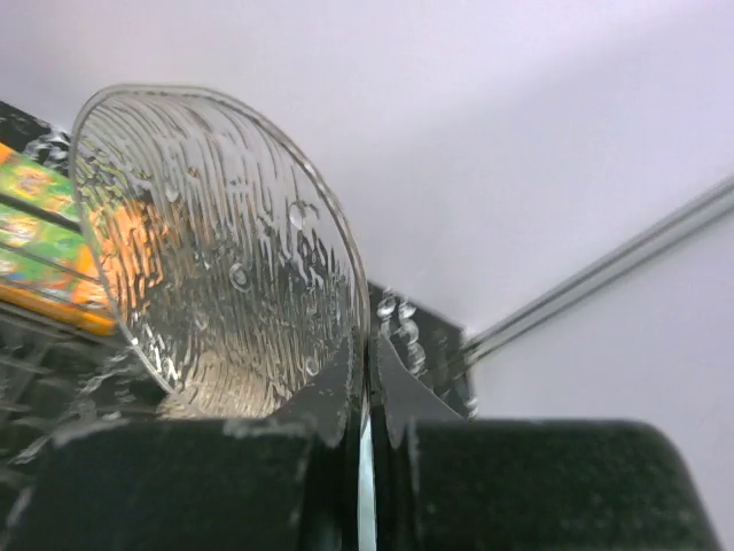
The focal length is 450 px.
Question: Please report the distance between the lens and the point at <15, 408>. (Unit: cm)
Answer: 33 centimeters

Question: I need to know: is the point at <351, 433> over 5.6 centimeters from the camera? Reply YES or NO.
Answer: YES

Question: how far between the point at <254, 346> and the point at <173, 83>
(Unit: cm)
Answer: 37 centimeters

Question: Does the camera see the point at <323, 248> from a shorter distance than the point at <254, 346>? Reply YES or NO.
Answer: YES

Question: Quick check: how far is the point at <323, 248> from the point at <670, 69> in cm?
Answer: 44 centimeters

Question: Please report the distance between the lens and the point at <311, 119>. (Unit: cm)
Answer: 47 centimeters

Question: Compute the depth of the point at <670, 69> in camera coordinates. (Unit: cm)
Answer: 42 centimeters

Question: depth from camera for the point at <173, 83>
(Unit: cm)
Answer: 45 centimeters

